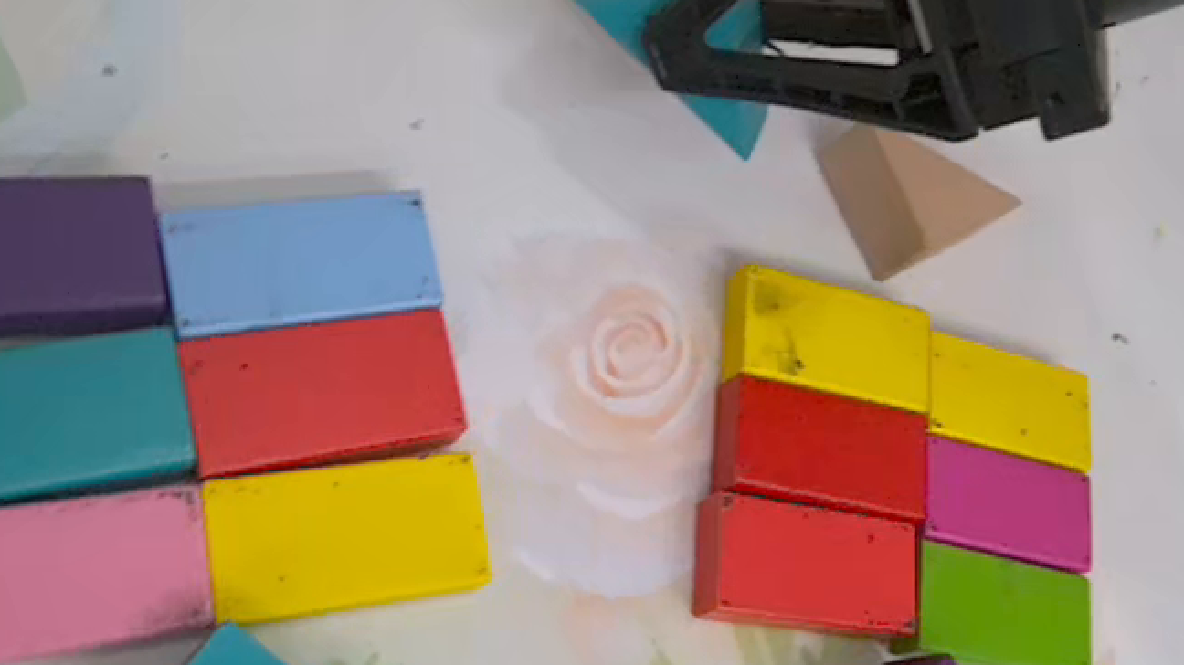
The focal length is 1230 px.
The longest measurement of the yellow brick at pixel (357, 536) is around 58 mm.
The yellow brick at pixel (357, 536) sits 274 mm from the camera.
